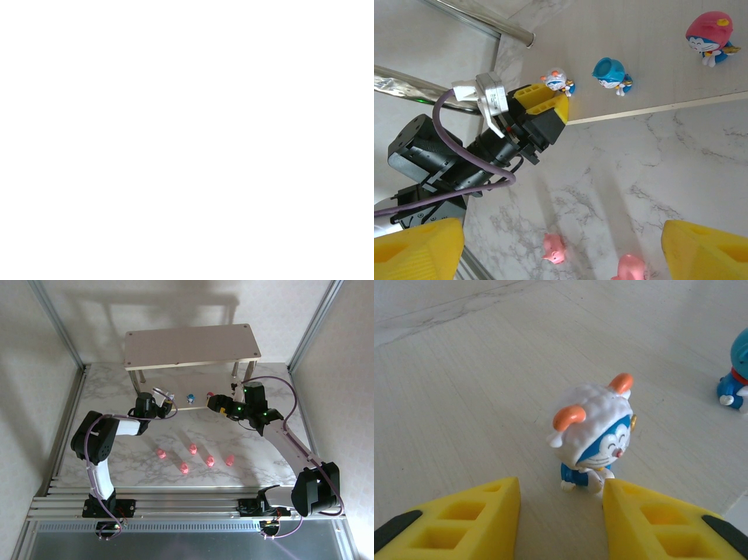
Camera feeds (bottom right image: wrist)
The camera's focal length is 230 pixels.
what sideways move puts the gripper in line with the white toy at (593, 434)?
right by 0.009 m
